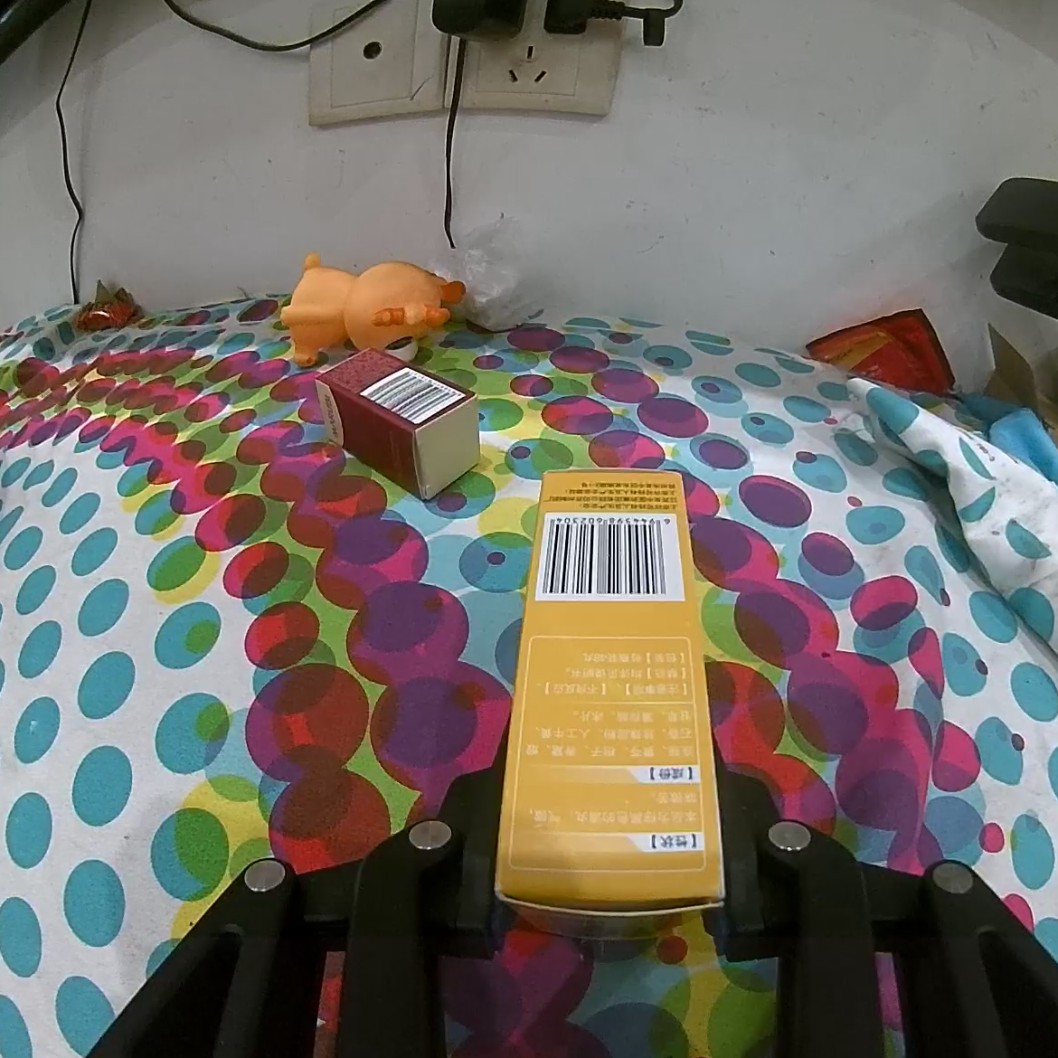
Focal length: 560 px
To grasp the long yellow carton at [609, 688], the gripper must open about 1.2 inches.
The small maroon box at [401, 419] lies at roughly 5.7 inches from the camera.
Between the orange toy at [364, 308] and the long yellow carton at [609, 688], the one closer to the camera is the long yellow carton.
